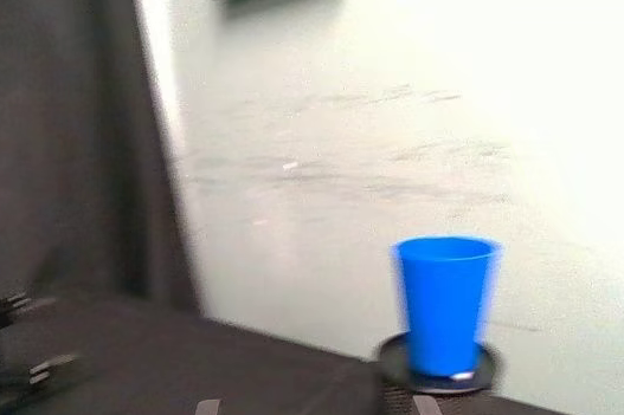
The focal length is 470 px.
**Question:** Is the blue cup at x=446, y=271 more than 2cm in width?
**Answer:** Yes.

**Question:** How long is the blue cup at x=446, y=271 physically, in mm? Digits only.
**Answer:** 95

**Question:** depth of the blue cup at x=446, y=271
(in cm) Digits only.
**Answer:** 27.1

